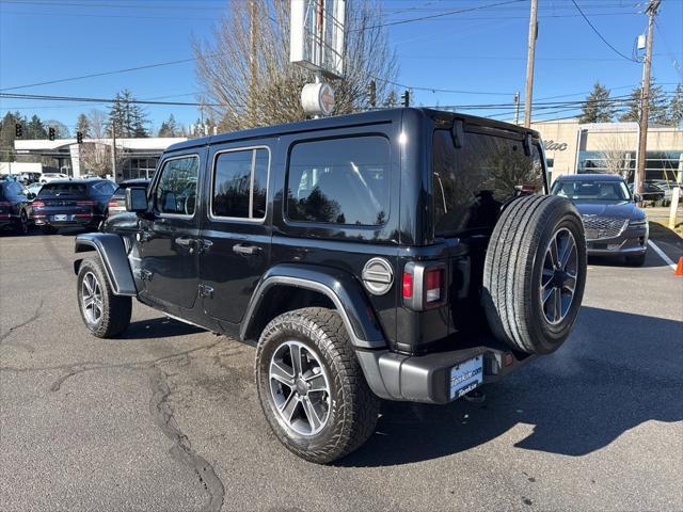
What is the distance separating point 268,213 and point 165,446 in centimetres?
160

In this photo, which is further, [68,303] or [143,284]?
[68,303]

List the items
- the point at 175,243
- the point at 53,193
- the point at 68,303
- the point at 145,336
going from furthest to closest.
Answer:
1. the point at 53,193
2. the point at 68,303
3. the point at 145,336
4. the point at 175,243

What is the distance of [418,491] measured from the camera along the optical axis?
107 inches

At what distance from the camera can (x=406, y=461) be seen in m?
3.02

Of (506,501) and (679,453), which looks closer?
(506,501)

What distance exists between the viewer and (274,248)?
325 centimetres

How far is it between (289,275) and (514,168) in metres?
1.76

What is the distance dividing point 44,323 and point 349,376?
463cm

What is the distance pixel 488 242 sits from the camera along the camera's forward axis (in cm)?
301

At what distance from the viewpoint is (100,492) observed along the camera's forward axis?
2.70 meters

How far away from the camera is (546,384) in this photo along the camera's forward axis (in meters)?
4.14

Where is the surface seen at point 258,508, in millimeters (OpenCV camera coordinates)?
(-421, 1284, 2584)

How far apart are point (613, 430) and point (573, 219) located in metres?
1.48

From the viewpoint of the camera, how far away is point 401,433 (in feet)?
11.0

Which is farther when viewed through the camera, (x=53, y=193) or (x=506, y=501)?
(x=53, y=193)

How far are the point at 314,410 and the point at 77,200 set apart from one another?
1364 centimetres

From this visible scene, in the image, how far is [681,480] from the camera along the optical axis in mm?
2828

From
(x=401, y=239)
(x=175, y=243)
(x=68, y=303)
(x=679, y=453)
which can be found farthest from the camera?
(x=68, y=303)

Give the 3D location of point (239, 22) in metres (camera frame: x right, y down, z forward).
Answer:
(-3.47, -7.95, 17.31)

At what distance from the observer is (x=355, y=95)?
16.6 metres

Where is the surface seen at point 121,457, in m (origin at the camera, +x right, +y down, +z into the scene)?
(-1.32, 1.20, 3.04)

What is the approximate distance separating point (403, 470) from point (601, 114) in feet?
272
